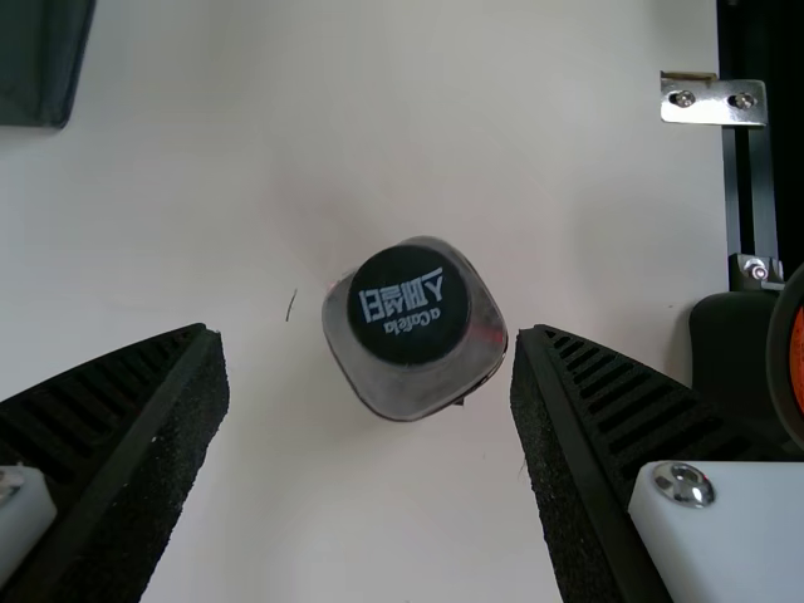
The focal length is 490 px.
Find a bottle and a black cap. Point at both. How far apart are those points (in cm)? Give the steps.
Bottle: at (415, 327), depth ≈ 14.5 cm
Black cap: at (408, 295), depth ≈ 14.7 cm
Offset across the image ≈ 0.9 cm
Depth offset = 14.7 − 14.5 = 0.2 cm
Straight-line distance = √(offset across the image² + depth offset²) = √(0.9² + 0.2²) = 0.9 cm
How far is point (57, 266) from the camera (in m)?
0.33
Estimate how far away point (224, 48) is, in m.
0.35
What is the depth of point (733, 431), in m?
0.08
